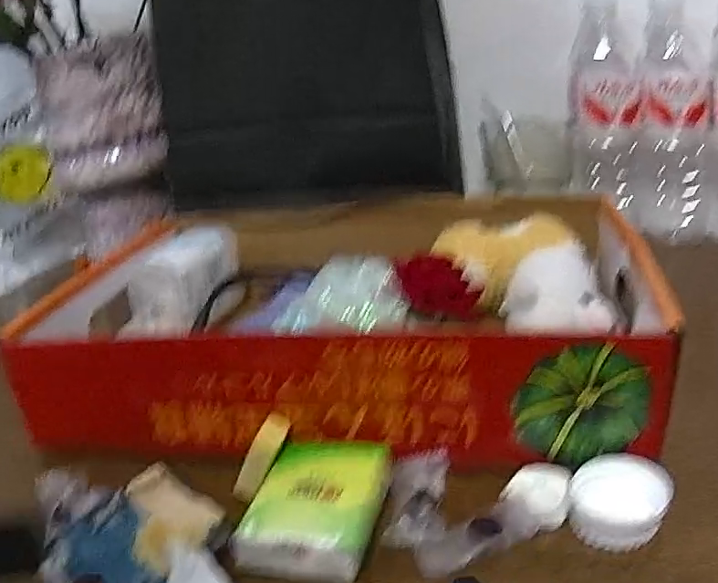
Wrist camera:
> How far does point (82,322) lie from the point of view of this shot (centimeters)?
The depth of point (82,322) is 39.1 centimeters.
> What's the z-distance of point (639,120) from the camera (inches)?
The distance from the camera to point (639,120) is 21.4 inches.
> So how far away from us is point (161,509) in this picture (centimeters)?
The camera is separated from point (161,509) by 24.5 centimeters.
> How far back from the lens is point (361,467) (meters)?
Looking through the camera, point (361,467) is about 0.268 meters away.
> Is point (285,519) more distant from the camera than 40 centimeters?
no
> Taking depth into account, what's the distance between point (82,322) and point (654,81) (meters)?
Point (654,81) lies at a distance from point (82,322) of about 0.489 meters.
